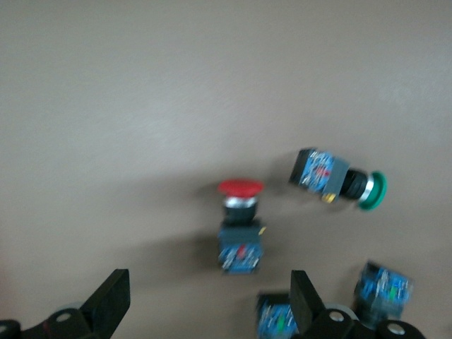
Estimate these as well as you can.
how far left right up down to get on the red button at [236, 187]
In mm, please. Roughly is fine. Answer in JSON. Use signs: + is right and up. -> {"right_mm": 17, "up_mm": 43}
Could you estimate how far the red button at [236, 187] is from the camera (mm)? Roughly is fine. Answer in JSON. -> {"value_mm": 238}
